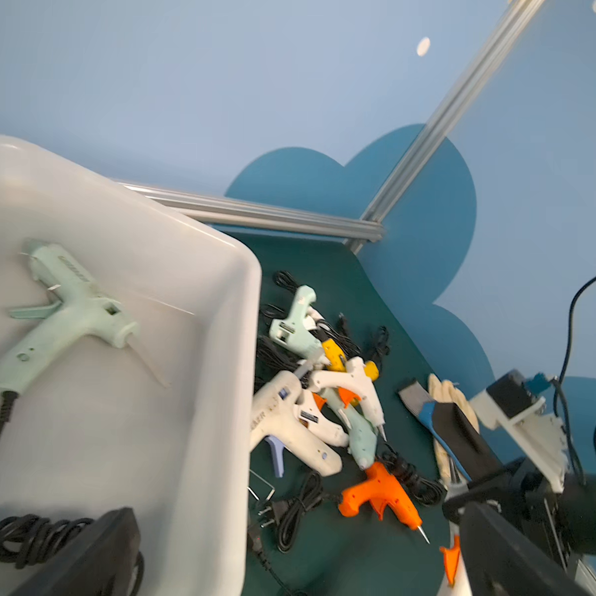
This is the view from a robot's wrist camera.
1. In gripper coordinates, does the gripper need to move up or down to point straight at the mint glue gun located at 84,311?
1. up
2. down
2
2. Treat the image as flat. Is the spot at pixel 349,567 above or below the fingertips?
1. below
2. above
1
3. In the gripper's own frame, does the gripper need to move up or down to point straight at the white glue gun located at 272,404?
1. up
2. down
2
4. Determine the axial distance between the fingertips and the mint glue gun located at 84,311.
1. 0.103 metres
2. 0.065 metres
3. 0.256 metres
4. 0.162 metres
3
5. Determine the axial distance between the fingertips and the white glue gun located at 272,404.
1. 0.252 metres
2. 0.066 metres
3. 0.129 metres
1
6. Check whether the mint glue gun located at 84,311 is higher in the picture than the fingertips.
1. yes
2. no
1
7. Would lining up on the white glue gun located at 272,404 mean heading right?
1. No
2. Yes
1
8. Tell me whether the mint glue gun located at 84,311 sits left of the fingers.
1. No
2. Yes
2
